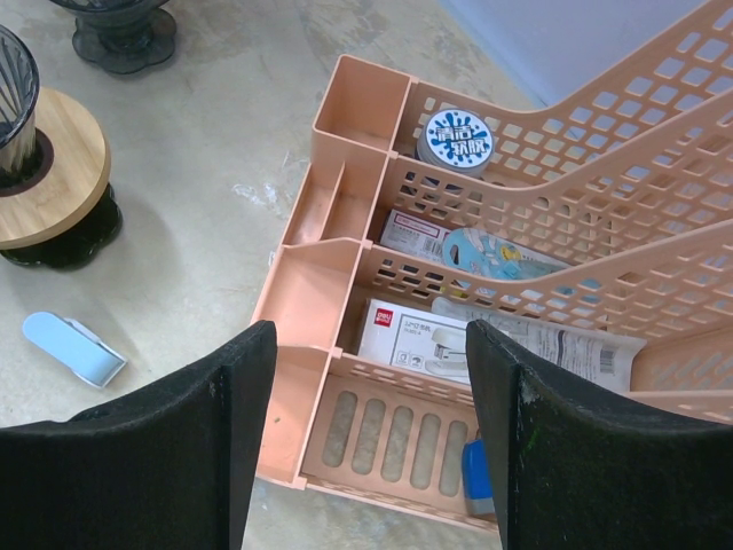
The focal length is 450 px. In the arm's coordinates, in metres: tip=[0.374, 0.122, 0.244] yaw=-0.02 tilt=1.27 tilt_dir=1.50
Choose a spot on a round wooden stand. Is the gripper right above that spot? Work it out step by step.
Round wooden stand: pixel (62, 214)
Where the gripper would land: (324, 402)
Gap right in the picture ~ -0.178 m
Gap up in the picture ~ 0.102 m
Picture right, in the arm's axes = (cos(yaw), sin(yaw)) = (cos(-0.02), sin(-0.02)) = (1.000, -0.020)
Picture up, in the arm's axes = (-sin(yaw), cos(yaw)) = (0.020, 1.000)
Move = gap right * picture right + gap up * picture up = -0.178 * (1.000, -0.020) + 0.102 * (0.020, 1.000) = (-0.176, 0.106) m
Goal = tip + move = (0.374, 0.122) + (-0.176, 0.106) = (0.198, 0.228) m
Length of the move = sqrt((-0.176)**2 + 0.106**2) = 0.205 m
Lined up (within 0.02 m)? 0.205 >= 0.02, so no
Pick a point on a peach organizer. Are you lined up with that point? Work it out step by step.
Peach organizer: pixel (632, 206)
Where the gripper would land: (324, 402)
Gap right in the picture ~ 0.218 m
Gap up in the picture ~ 0.135 m
Picture right, in the arm's axes = (cos(yaw), sin(yaw)) = (cos(-0.02), sin(-0.02)) = (1.000, -0.020)
Picture up, in the arm's axes = (-sin(yaw), cos(yaw)) = (0.020, 1.000)
Move = gap right * picture right + gap up * picture up = 0.218 * (1.000, -0.020) + 0.135 * (0.020, 1.000) = (0.221, 0.131) m
Goal = tip + move = (0.374, 0.122) + (0.221, 0.131) = (0.595, 0.253) m
Length of the move = sqrt(0.221**2 + 0.131**2) = 0.257 m
Lined up (within 0.02 m)? 0.257 >= 0.02, so no
